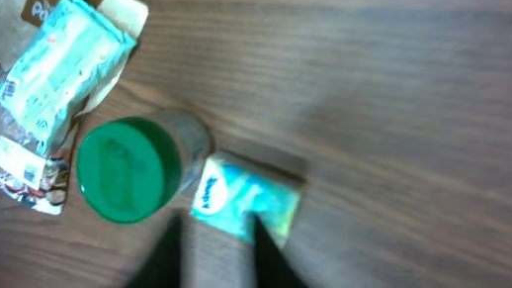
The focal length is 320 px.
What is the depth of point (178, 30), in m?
0.27
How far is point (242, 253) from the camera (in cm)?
26.9
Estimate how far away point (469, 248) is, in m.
0.22
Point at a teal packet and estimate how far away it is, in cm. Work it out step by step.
Position in the image: (244, 188)
Edge pixels: (199, 185), (292, 215)
Size in the image = √((292 - 199)² + (215 - 185)²) = 98 px
Physical size ≈ 7.2 cm
Depth = focal length × physical size / size in the image = 320 × 7.2 / 98 = 23.5 cm
